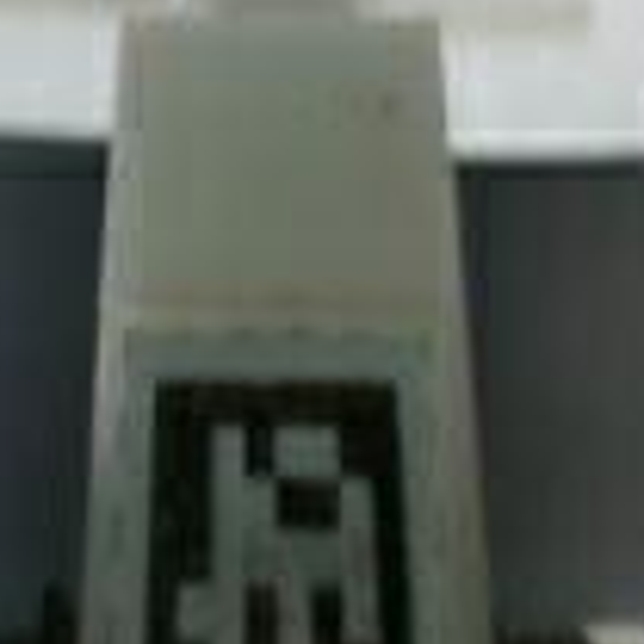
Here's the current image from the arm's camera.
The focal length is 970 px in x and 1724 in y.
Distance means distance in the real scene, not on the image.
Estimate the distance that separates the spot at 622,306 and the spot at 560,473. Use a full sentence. The straight-line distance between the spot at 622,306 and the spot at 560,473 is 0.054 m.
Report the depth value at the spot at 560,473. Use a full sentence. Relative to the camera, the spot at 560,473 sits at a depth of 0.328 m.
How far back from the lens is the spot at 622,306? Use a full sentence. The camera sees the spot at 622,306 at a depth of 0.283 m.
